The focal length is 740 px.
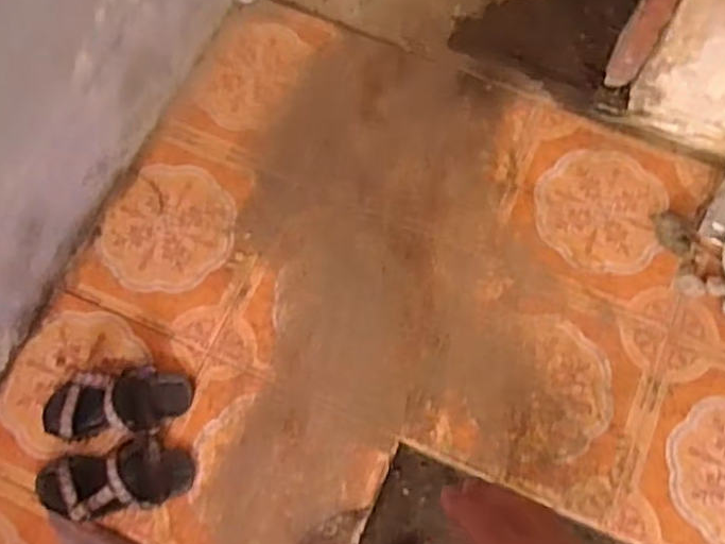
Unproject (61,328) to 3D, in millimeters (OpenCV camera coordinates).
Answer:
(-585, 110, 1442)

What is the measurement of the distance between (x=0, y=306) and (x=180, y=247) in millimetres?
353

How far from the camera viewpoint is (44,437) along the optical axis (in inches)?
53.37

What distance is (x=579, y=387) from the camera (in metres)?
1.41

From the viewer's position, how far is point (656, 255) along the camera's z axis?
1.50 metres

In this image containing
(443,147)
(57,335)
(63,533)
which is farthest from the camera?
(443,147)

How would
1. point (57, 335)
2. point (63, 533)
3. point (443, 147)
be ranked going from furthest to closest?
point (443, 147)
point (57, 335)
point (63, 533)

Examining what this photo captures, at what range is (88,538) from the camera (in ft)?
4.24

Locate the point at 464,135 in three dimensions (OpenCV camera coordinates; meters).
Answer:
(0.220, -0.294, 1.604)

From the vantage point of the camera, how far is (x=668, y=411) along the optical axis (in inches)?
55.23

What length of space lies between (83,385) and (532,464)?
2.721 ft

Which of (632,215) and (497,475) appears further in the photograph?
(632,215)

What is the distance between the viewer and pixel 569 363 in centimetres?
142.0

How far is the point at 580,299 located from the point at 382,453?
0.50 metres

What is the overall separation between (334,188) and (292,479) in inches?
23.68

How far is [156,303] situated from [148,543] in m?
0.45

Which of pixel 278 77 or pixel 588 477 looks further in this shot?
pixel 278 77

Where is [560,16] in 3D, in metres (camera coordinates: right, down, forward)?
(0.474, -0.609, 1.773)

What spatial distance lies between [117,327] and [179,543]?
16.75 inches

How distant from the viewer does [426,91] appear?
1647 millimetres

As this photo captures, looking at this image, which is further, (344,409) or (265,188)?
(265,188)

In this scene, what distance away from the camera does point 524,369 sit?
142.6cm

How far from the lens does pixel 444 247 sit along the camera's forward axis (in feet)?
4.98
